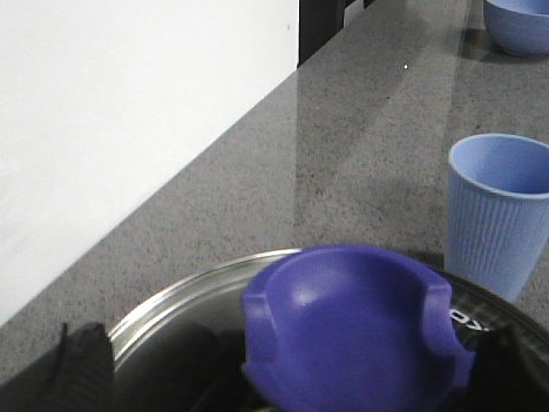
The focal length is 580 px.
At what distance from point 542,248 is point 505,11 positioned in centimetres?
51.9

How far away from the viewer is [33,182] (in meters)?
0.393

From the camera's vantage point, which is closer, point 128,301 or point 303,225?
point 128,301

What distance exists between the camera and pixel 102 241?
0.479m

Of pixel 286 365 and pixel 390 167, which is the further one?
pixel 390 167

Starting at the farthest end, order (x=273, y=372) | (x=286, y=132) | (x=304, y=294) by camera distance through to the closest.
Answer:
(x=286, y=132) > (x=304, y=294) > (x=273, y=372)

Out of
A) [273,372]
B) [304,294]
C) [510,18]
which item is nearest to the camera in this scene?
[273,372]

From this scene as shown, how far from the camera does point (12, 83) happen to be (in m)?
0.356

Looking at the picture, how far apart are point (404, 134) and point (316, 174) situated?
137mm

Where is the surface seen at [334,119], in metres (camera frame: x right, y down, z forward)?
(0.071, -0.102, 0.675)

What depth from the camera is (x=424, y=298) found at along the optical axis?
0.464 ft

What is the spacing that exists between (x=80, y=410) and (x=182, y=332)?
0.117 m

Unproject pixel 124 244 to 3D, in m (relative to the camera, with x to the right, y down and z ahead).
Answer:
(-0.121, 0.031, 0.475)

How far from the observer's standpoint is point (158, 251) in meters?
0.470

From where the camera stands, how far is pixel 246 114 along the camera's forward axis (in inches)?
26.66

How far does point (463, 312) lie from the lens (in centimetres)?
20.9

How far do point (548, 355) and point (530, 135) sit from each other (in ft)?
1.745

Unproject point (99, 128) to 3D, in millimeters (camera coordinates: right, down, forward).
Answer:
(-132, -58, 442)

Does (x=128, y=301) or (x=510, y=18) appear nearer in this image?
(x=128, y=301)

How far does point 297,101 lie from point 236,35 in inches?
5.06

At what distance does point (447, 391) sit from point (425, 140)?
54.4 centimetres

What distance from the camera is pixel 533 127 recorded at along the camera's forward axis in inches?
26.12

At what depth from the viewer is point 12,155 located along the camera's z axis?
14.54 inches
